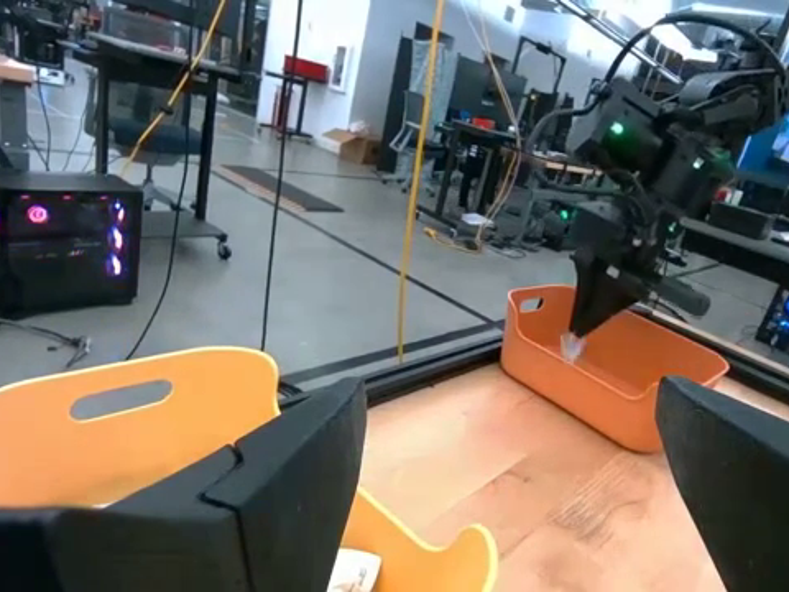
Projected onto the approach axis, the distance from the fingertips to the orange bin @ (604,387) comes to 31.0 cm.
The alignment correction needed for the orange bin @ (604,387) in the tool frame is 11.3 cm right and 17.0 cm down.
